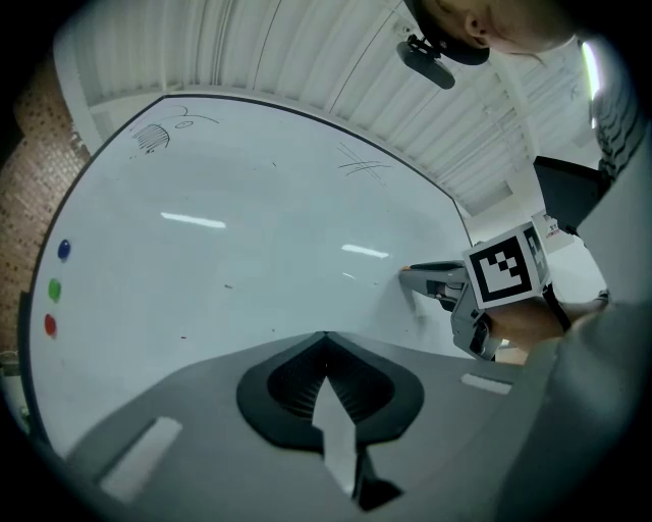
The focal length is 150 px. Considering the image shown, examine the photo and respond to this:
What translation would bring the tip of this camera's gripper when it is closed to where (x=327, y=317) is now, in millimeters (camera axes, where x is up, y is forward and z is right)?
(-14, 65, -7)

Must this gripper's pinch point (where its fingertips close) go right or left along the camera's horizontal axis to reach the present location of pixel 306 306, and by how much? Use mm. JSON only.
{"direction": "left", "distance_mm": 31}

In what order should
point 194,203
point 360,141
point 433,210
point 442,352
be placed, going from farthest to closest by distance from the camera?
point 433,210 > point 360,141 > point 442,352 > point 194,203

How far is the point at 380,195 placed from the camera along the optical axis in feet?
1.035

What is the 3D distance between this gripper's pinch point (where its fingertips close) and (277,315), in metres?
0.074

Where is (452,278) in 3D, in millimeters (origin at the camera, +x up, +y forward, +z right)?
(-22, 155, 153)

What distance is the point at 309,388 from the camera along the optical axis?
8.5 centimetres

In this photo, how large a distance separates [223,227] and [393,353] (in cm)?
27.5

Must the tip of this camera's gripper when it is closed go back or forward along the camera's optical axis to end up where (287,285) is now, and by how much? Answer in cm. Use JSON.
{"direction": "forward", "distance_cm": 5.9}

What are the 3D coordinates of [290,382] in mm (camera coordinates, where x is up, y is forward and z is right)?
(-66, 69, -19)

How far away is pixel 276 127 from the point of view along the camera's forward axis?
0.850 feet

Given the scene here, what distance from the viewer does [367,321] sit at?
19.5cm

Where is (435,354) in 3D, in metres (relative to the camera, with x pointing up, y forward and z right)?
(-0.176, 0.226, 0.204)

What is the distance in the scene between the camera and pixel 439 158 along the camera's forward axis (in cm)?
159.0

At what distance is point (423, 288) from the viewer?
0.201m

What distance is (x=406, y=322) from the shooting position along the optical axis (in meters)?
0.224

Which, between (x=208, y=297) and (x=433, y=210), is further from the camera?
(x=433, y=210)

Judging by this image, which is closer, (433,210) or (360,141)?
(360,141)

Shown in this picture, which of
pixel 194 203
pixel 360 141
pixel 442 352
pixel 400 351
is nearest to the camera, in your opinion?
pixel 194 203

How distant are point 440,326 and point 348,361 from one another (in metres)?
0.293

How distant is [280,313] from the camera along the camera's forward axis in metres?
0.156

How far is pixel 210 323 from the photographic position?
12.3 cm

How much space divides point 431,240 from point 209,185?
0.469 meters

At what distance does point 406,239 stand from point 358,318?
0.206 metres

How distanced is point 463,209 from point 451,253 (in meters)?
3.216

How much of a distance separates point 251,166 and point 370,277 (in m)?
0.250

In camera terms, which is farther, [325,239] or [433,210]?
[433,210]
